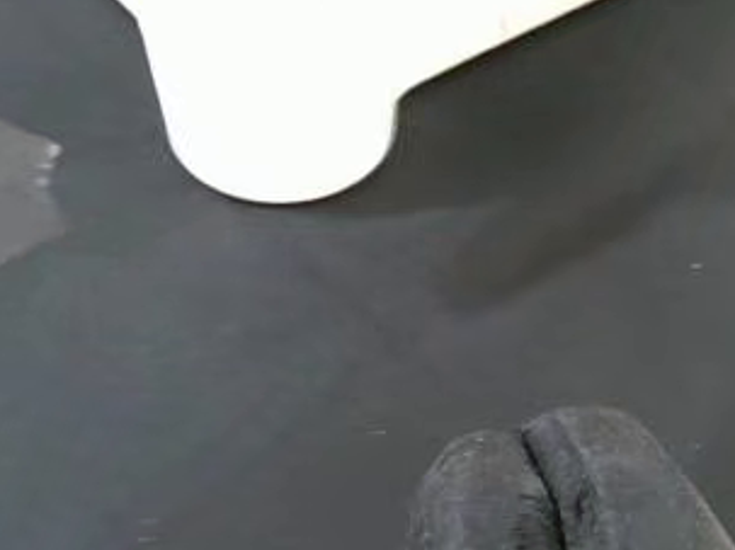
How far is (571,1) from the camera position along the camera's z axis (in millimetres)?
324

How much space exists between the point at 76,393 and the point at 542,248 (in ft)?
0.408

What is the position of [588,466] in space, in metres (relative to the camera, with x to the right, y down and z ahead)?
(0.018, 0.016, 0.079)

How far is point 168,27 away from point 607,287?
12.7cm

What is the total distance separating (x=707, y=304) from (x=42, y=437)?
0.171 meters

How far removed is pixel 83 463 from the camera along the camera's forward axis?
0.223 metres

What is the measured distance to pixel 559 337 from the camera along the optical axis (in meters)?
0.253

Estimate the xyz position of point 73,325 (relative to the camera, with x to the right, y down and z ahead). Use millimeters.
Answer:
(-69, 13, 245)

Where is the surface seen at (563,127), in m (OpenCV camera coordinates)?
(0.059, -0.044, 0.299)

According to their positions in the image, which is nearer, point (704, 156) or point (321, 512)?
point (321, 512)

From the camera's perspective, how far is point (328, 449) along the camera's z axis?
0.229 meters

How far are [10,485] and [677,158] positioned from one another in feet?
0.668

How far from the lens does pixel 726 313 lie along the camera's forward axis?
0.263m

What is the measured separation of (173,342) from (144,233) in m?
0.035

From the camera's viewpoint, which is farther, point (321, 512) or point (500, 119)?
point (500, 119)

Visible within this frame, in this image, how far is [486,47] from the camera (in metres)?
0.309

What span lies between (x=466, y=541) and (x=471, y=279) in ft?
0.627

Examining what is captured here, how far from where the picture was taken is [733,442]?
9.42 inches

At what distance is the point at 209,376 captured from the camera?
23.8 centimetres

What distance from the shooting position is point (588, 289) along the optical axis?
26.3cm
